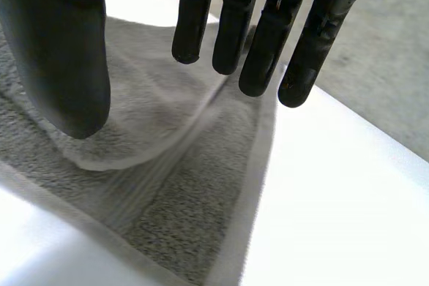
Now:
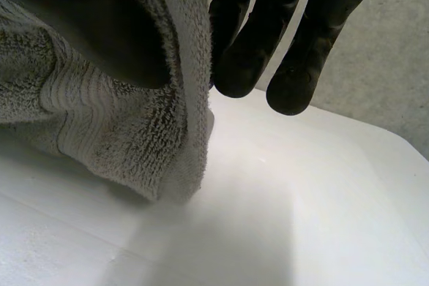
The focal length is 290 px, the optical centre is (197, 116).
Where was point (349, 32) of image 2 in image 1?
out of view
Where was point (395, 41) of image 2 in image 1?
out of view
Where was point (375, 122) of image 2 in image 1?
out of view
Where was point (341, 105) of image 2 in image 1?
out of view
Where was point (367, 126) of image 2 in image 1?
out of view
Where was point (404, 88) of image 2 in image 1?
out of view
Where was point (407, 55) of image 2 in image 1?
out of view
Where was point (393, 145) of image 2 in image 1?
out of view
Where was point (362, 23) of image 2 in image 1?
out of view
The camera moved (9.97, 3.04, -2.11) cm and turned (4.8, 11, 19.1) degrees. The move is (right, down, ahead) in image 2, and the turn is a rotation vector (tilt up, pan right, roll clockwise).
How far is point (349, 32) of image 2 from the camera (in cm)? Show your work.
In image 1: out of view, so can't triangulate
Depth ≈ 58.2 cm
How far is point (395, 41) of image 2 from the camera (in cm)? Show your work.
In image 1: out of view, so can't triangulate
Depth ≈ 56.6 cm
